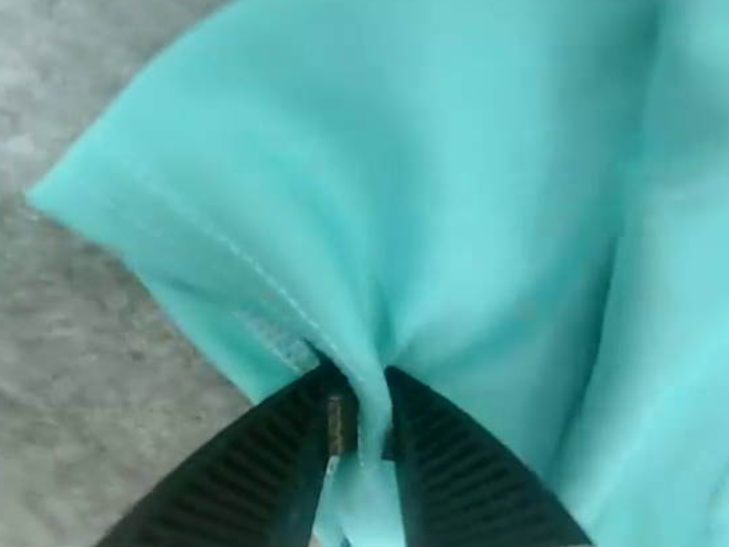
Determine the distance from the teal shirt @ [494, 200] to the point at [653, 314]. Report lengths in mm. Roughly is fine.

37mm

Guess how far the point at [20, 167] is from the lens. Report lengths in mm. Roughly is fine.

102mm

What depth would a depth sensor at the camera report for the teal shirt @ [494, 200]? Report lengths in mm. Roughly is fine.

100mm

